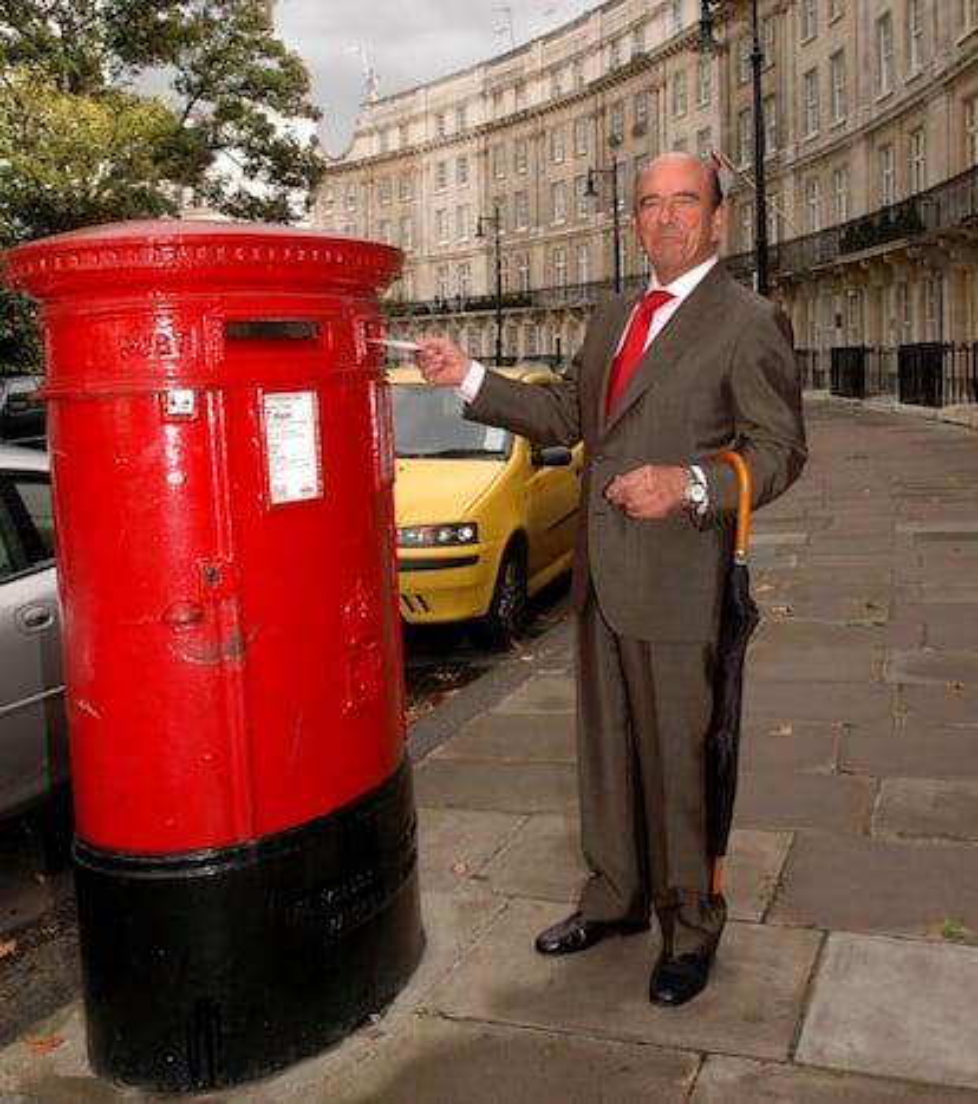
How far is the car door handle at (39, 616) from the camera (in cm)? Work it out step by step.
Edges: (18, 617), (55, 617)
Physical span ≈ 13.2 cm
Apparent span = 55 - 18 = 37 px
Focal length ≈ 1330 px
Depth = focal length * physical span / apparent span = 1330 * 13.2 / 37 = 474.5 cm
